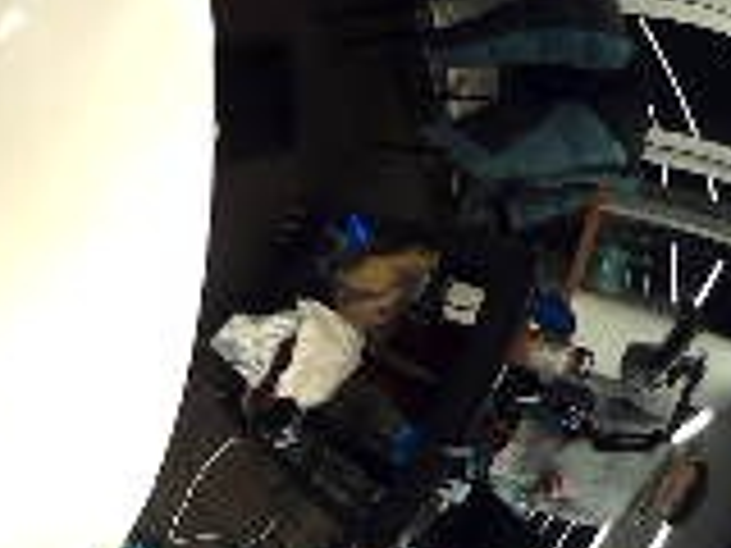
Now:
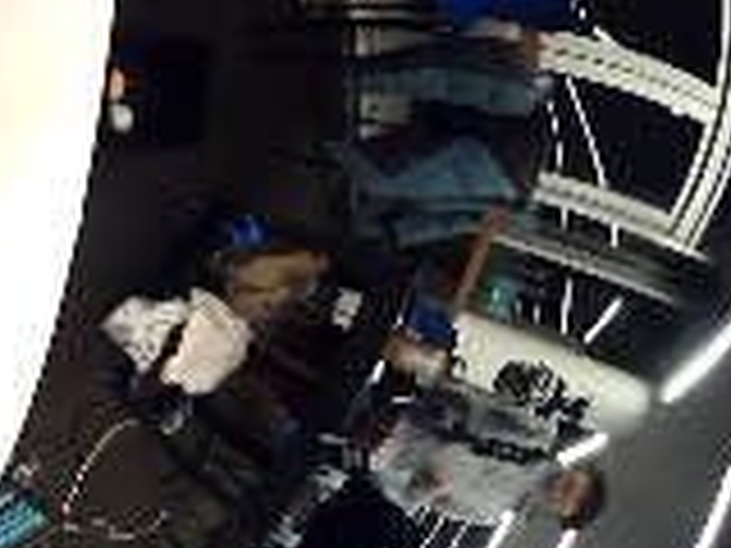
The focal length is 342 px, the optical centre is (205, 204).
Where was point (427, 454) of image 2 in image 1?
[549, 455]
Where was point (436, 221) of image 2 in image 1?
[547, 197]
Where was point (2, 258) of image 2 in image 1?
[118, 334]
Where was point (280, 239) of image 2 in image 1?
[388, 238]
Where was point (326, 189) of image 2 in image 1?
[425, 177]
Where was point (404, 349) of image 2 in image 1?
[529, 345]
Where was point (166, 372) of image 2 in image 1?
[278, 387]
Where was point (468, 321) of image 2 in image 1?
[581, 302]
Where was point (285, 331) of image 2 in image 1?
[396, 332]
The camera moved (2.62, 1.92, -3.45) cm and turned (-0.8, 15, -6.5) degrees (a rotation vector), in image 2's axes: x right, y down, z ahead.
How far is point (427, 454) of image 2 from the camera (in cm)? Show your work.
Same point in image 1: (549, 455)
Lens distortion: too large to triangulate
Estimated depth ≈ 78.6 cm
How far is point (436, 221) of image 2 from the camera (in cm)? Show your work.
Same point in image 1: (547, 197)
Lens distortion: too large to triangulate
Estimated depth ≈ 109.6 cm
